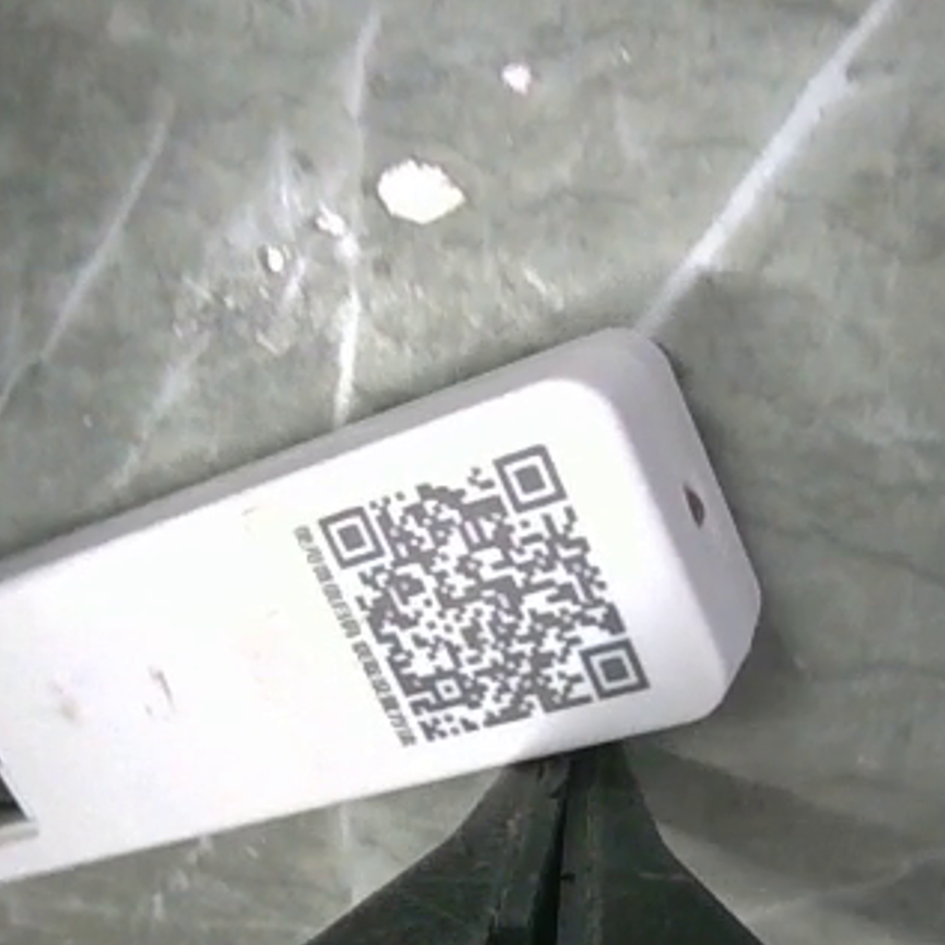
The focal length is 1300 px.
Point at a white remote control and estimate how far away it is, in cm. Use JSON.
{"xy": [445, 597], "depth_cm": 12.3}
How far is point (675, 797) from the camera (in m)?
0.152
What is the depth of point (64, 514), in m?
0.158
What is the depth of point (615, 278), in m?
0.127
